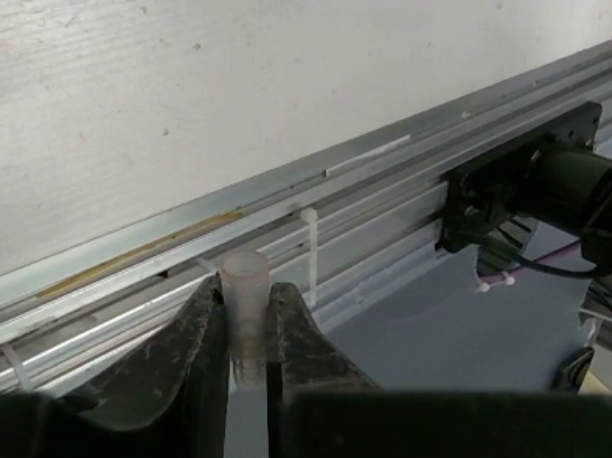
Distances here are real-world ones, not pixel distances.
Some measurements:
Euclidean distance the spot at (x=255, y=38) to the spot at (x=370, y=142): 12 cm.
the spot at (x=337, y=36) depth (from camera): 30 cm.
front-most of the spot at (x=98, y=402), the spot at (x=236, y=221): The spot at (x=98, y=402).
the spot at (x=98, y=402) / the spot at (x=337, y=36) distance: 25 cm.
distance from the spot at (x=236, y=221) to the spot at (x=431, y=357): 29 cm.
measured depth of the spot at (x=255, y=38): 26 cm.
farther target (the spot at (x=39, y=216), the spot at (x=370, y=142)): The spot at (x=370, y=142).
the spot at (x=431, y=357) depth: 54 cm.
